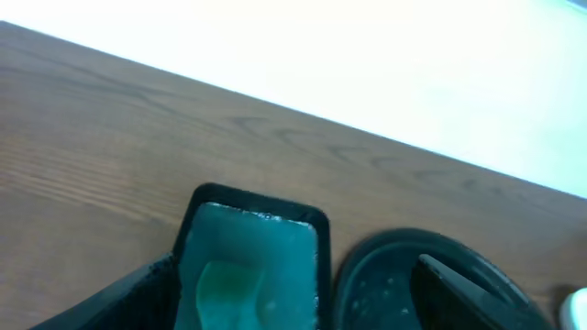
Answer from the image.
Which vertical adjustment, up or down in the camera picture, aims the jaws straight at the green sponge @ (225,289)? down
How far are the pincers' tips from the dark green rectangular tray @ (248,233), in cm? 31.3 centimetres
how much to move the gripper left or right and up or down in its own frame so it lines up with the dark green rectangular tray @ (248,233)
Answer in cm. left by 6.4 centimetres, down by 18.4 centimetres
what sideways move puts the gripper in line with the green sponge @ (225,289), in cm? left by 7.5 centimetres
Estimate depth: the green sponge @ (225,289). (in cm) 31.5 centimetres
